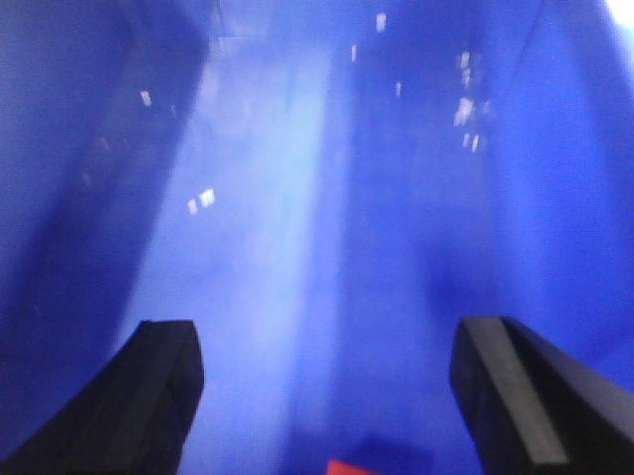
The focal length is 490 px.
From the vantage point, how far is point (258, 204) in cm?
34.9

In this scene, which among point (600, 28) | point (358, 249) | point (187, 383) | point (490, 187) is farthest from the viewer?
point (490, 187)

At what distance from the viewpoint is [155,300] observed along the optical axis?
0.31 metres

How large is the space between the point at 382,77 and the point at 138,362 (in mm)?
365

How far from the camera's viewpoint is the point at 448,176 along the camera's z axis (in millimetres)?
355

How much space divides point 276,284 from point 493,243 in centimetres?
14.3

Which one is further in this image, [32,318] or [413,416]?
[32,318]

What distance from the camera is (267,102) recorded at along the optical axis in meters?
0.41

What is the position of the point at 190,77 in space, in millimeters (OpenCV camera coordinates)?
(-110, -124, 427)

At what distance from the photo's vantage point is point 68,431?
0.08 metres

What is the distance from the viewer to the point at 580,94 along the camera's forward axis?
221 mm

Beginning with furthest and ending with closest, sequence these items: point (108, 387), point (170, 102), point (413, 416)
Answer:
point (170, 102)
point (413, 416)
point (108, 387)

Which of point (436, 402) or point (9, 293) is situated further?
point (9, 293)

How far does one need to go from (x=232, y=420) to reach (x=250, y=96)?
257 mm

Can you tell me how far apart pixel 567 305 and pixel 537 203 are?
6.5cm

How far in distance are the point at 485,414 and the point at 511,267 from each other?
210 mm

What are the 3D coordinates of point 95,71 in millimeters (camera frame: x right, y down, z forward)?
(-176, -118, 393)

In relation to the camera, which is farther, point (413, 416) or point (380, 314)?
point (380, 314)

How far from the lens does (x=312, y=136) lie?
1.261ft

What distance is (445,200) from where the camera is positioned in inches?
13.53

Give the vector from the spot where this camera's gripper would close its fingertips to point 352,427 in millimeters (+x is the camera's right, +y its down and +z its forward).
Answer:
(18, 81, 142)

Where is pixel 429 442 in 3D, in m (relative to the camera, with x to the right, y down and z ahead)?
(0.058, 0.116, 0.256)

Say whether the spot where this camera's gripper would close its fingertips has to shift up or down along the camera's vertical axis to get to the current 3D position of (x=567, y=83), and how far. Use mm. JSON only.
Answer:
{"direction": "up", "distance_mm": 95}

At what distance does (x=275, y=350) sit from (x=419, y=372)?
0.272 feet

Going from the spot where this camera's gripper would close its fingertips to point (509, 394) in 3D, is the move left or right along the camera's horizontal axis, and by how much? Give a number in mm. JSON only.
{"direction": "right", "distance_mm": 38}

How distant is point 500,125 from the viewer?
0.35 m

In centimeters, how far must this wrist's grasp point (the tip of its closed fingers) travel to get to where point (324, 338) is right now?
17.5
